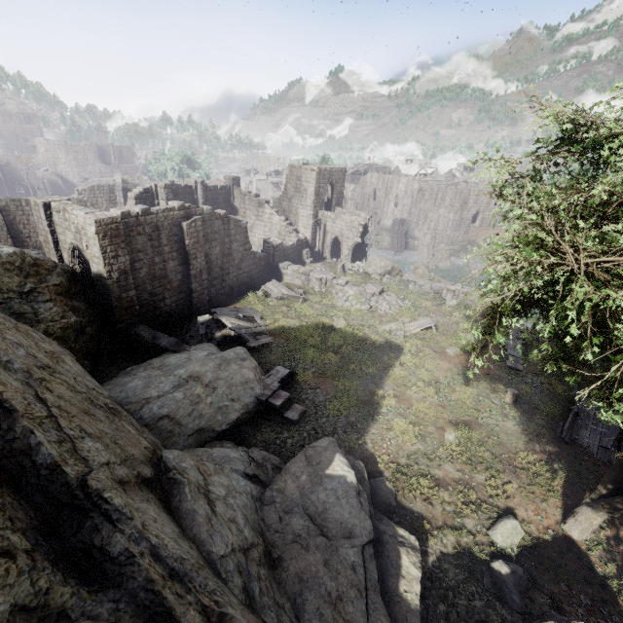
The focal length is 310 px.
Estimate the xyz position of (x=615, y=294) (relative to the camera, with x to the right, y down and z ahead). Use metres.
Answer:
(3.29, -0.18, 3.37)

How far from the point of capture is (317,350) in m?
18.1

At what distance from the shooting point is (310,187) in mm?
34375

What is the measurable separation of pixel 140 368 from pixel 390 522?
12.2m

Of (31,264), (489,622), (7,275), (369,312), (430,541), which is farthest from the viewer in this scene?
(369,312)

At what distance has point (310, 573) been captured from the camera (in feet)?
22.1

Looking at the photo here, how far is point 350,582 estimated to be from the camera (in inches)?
262

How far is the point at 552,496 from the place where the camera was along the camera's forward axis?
10.3 m

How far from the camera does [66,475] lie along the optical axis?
5016 millimetres

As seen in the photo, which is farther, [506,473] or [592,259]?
[506,473]

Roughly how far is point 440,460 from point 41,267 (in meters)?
18.0

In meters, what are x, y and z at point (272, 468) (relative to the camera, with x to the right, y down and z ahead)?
(-1.29, 5.13, 10.16)

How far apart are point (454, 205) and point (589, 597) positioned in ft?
168

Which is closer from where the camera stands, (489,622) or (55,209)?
(489,622)

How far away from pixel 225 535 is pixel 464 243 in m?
55.0

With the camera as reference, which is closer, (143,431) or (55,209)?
(143,431)

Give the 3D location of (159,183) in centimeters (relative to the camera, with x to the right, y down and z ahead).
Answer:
(-1284, -1079, 2625)

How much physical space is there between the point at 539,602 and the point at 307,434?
7903 mm

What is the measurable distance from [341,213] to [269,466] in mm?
32944

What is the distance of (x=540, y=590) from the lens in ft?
26.3

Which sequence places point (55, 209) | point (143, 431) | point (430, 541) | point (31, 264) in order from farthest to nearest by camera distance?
point (55, 209), point (31, 264), point (143, 431), point (430, 541)

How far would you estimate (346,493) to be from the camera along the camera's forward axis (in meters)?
8.72

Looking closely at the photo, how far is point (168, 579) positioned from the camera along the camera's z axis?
4340 millimetres
